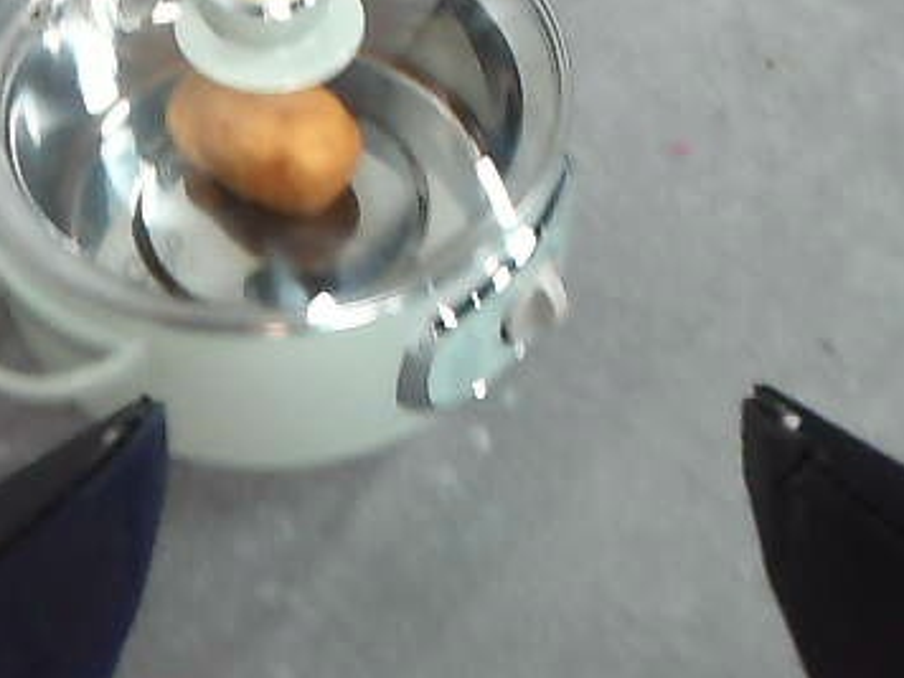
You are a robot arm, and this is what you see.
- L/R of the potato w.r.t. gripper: left
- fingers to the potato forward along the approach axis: 36cm
